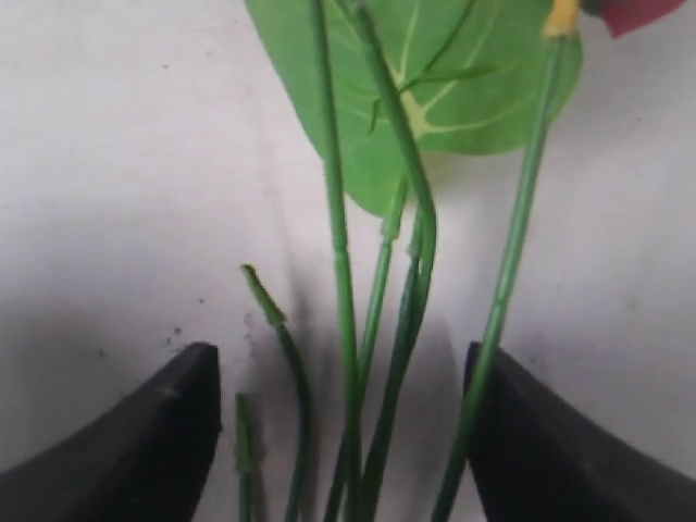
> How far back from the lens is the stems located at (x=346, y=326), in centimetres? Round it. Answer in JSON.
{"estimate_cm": 14}
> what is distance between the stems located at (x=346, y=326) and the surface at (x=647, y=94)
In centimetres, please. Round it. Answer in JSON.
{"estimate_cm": 11}
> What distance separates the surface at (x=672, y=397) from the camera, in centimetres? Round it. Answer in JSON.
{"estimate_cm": 15}
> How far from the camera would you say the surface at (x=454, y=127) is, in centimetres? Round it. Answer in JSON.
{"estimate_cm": 11}
